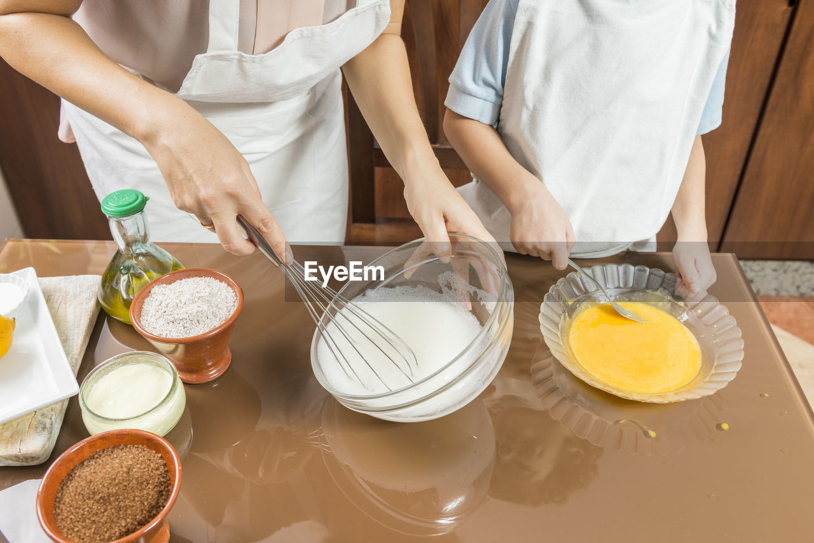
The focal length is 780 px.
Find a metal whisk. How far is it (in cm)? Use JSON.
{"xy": [341, 321], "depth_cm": 82.8}
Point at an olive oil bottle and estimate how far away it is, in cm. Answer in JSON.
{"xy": [130, 254], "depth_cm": 85.3}
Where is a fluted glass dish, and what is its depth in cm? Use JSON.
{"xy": [661, 296], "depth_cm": 91.8}
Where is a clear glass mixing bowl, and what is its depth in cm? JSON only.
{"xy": [469, 360], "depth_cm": 70.1}
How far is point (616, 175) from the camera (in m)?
1.083
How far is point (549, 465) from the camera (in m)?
0.747
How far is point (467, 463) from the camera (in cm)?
75.1
